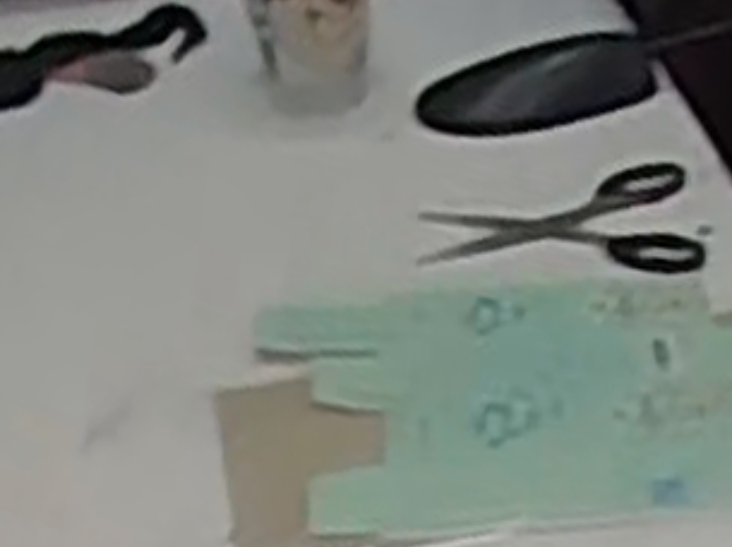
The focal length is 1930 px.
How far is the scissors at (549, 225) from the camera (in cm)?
97.1
